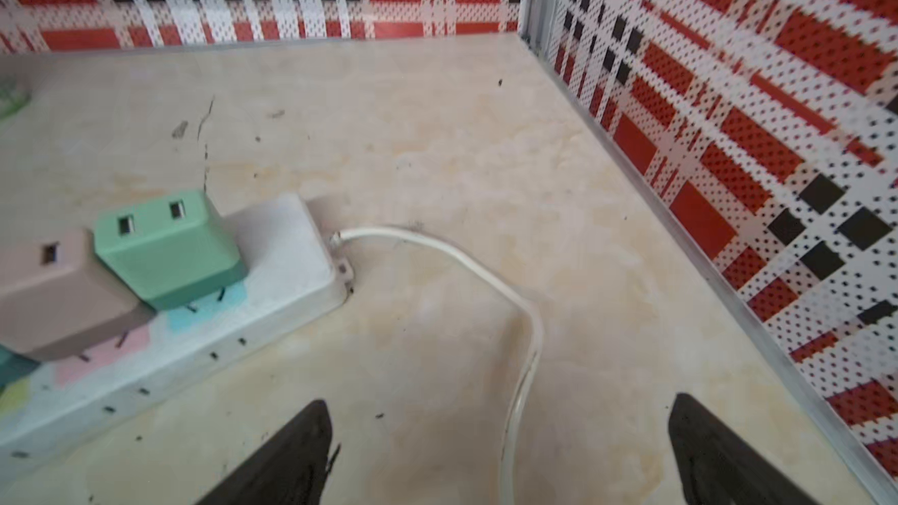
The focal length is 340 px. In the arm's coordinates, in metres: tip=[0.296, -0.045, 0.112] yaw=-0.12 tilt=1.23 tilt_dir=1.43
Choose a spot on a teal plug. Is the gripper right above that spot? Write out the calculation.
Teal plug: pixel (164, 243)
Where the gripper would land: (474, 485)
Offset right in the image ≈ -0.141 m
Offset up in the image ≈ 0.069 m
Image right, in the arm's axes = (cos(yaw), sin(yaw)) = (cos(-0.12), sin(-0.12)) = (0.993, -0.120)
Image up, in the arm's axes = (-sin(yaw), cos(yaw)) = (0.120, 0.993)
Move = offset right × image right + offset up × image up = -0.141 × (0.993, -0.120) + 0.069 × (0.120, 0.993) = (-0.132, 0.085) m
New position = tip + move = (0.296, -0.045) + (-0.132, 0.085) = (0.164, 0.040) m
Distance to move = √((-0.132)² + 0.085²) = 0.157 m
Lined up (within 0.02 m)? 0.157 ≥ 0.02, so no
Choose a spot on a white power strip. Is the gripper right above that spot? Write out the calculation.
White power strip: pixel (266, 307)
Where the gripper would land: (474, 485)
Offset right in the image ≈ -0.113 m
Offset up in the image ≈ 0.065 m
Image right, in the arm's axes = (cos(yaw), sin(yaw)) = (cos(-0.12), sin(-0.12)) = (0.993, -0.120)
Image up, in the arm's axes = (-sin(yaw), cos(yaw)) = (0.120, 0.993)
Move = offset right × image right + offset up × image up = -0.113 × (0.993, -0.120) + 0.065 × (0.120, 0.993) = (-0.104, 0.078) m
New position = tip + move = (0.296, -0.045) + (-0.104, 0.078) = (0.192, 0.033) m
Distance to move = √((-0.104)² + 0.078²) = 0.130 m
Lined up (within 0.02 m)? 0.130 ≥ 0.02, so no
